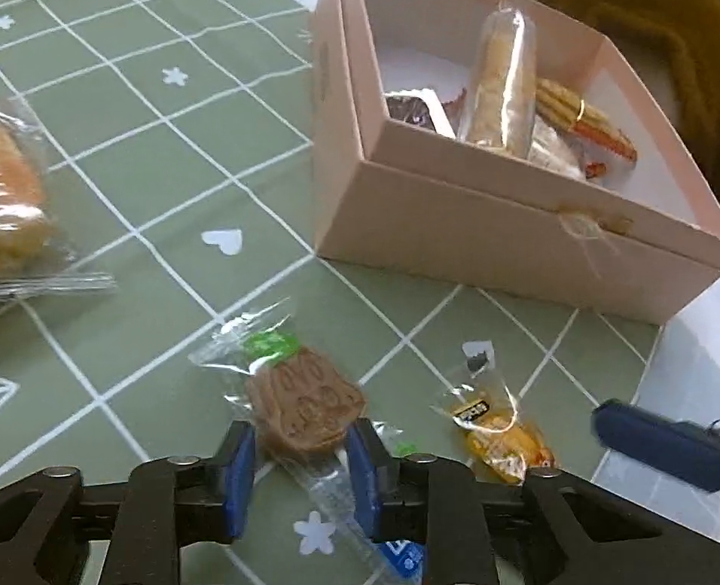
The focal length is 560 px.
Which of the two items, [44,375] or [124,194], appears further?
[124,194]

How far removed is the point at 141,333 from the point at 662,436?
0.562 feet

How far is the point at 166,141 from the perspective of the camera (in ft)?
0.76

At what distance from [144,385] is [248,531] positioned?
0.06m

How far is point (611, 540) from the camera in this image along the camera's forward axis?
0.256 feet

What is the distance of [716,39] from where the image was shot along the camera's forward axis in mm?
566

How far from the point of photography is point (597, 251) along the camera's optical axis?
22.6 cm

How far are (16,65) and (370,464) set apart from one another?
0.25 meters

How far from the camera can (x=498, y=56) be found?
27.9 cm

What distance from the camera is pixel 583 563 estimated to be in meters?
0.07

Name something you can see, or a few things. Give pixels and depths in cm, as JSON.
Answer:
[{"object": "small orange wrapped snack", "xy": [500, 443], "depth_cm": 19.7}, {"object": "brown plush", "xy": [673, 27], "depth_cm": 58.6}, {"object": "brown lollipop", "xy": [304, 408], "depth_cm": 15.5}, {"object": "open pink box", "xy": [486, 223], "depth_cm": 21.0}]

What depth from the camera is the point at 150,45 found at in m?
0.27

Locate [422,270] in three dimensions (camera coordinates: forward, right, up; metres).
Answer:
(0.231, 0.026, 0.009)

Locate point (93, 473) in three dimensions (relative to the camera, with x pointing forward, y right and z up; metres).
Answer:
(0.145, -0.077, -0.053)

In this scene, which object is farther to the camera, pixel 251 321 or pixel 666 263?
pixel 666 263

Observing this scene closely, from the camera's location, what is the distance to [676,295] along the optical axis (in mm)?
259

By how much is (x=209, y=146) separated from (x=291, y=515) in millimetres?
159

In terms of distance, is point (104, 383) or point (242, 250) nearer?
point (104, 383)
